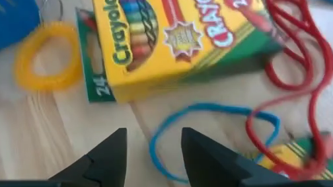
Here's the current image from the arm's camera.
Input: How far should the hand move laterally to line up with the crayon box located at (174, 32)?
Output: right by 1.1 cm
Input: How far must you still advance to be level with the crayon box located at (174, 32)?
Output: 3.0 cm
